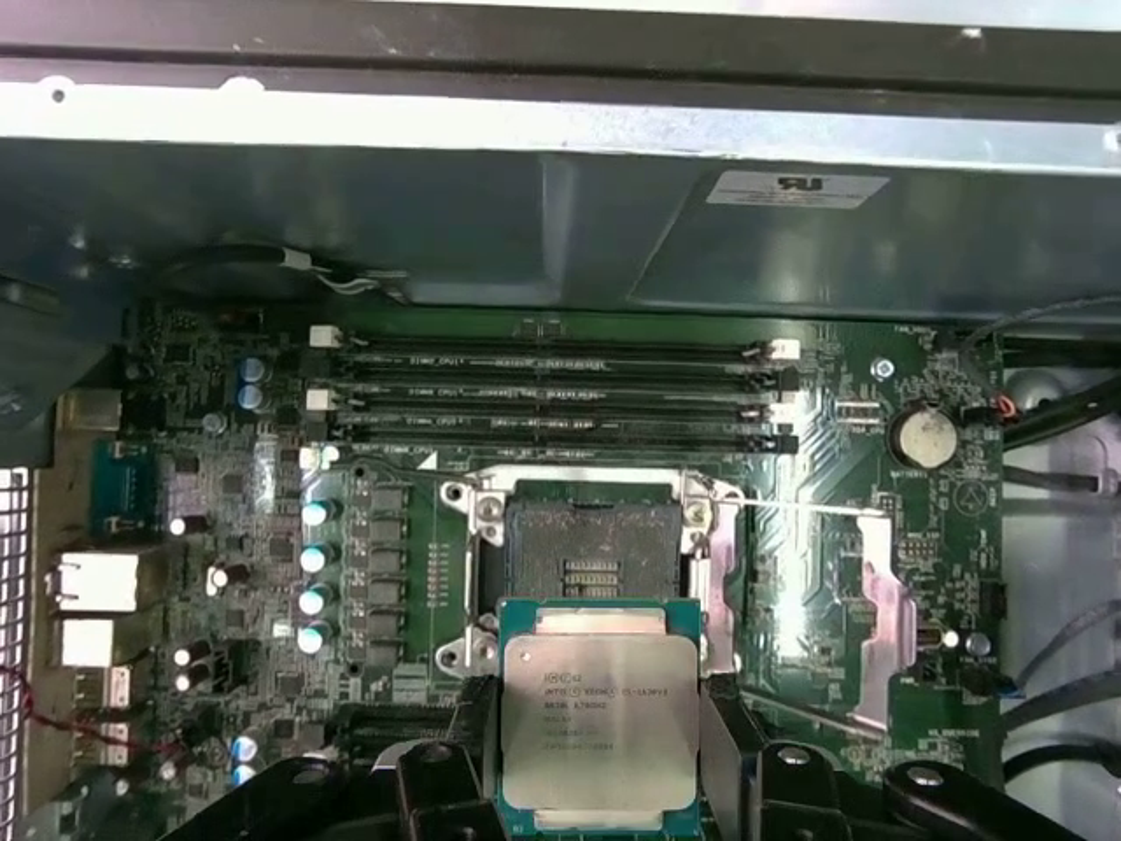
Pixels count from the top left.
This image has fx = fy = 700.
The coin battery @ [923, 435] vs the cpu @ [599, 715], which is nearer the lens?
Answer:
the cpu
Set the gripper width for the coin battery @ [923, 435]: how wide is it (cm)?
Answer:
around 2.3cm
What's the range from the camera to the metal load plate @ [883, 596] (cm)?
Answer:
around 18.4cm
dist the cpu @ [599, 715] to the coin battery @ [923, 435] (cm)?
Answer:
around 15.4cm
